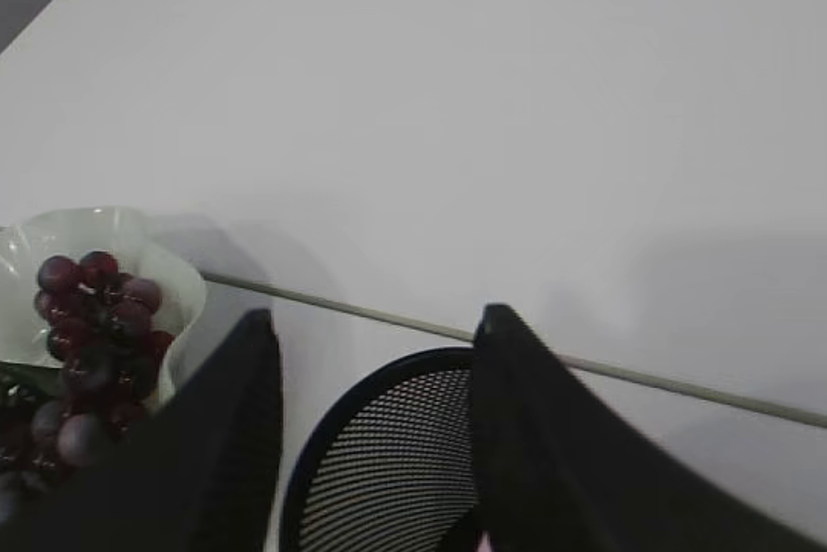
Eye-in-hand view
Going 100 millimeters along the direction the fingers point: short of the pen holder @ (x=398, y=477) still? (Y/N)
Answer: N
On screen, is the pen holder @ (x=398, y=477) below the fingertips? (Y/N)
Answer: Y
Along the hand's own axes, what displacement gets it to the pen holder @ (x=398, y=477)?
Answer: right 9 millimeters, down 102 millimeters, forward 66 millimeters
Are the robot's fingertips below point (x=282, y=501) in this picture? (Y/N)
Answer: N
